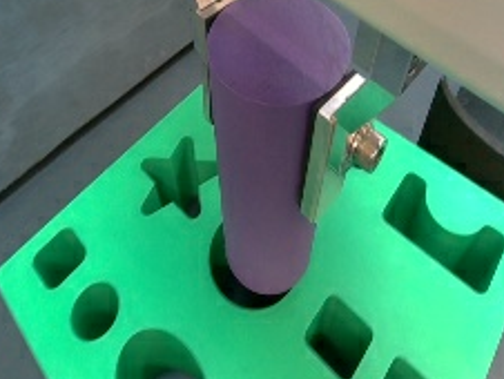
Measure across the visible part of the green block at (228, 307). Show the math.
True span ≈ 26.6 cm
Opposite edges: (5, 264), (491, 359)
Apparent span = sqrt((491 - 5)^2 + (359 - 264)^2) = 495 px
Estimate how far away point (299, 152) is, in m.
0.121
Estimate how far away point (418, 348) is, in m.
0.171
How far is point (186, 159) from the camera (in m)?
0.257
